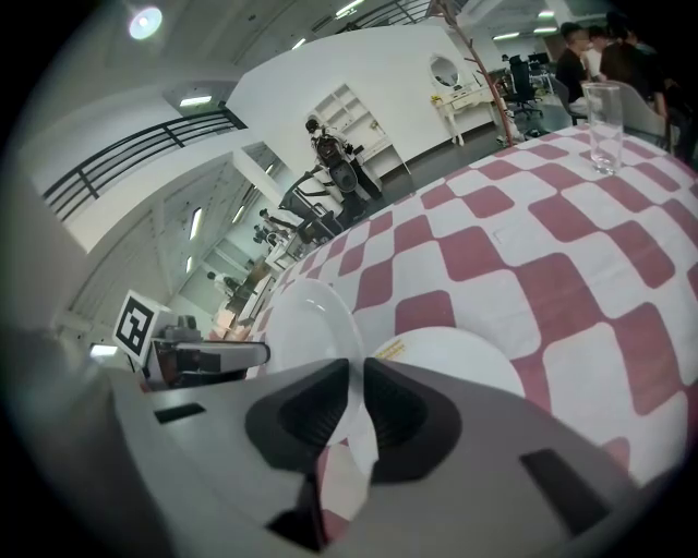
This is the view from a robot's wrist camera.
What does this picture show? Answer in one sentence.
A gripper reaches over white plates on a table with a red and white checkered cloth, in a large indoor room with people in the background.
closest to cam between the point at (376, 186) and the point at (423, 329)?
The point at (423, 329)
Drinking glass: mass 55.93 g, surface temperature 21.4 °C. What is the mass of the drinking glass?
55.93 g
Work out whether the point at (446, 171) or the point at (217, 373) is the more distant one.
The point at (446, 171)
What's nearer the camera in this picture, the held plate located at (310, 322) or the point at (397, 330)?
The held plate located at (310, 322)
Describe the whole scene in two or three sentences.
A fisheye view from a gripper shows a table covered with a red and white checkered cloth, with white plates near the jaws and a clear drinking glass farther back. Another gripper-like device with a black and white square marker is at the left. Behind the table is a bright open indoor space with white walls, black railings, furniture and several people.
